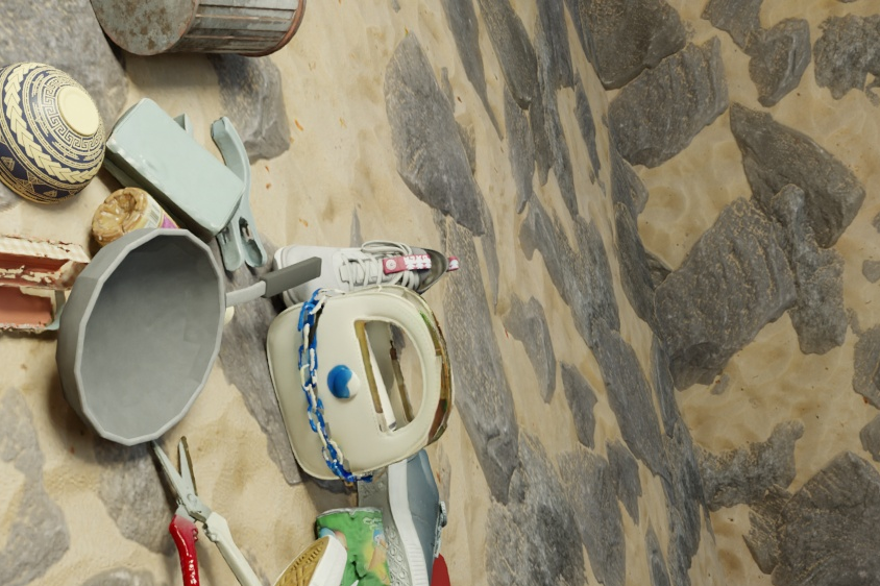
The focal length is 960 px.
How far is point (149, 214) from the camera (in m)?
0.830
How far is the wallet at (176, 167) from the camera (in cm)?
88.1
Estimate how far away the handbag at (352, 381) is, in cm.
95.3
